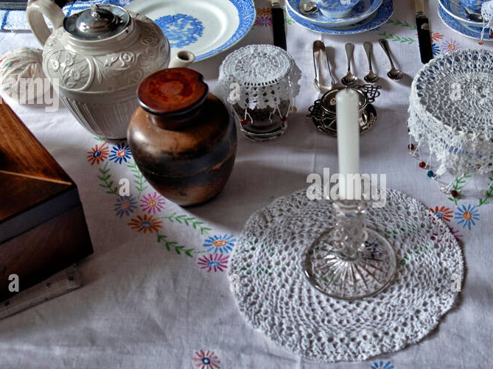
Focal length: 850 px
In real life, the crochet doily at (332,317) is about 255 millimetres long.
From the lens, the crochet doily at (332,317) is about 917 millimetres away.
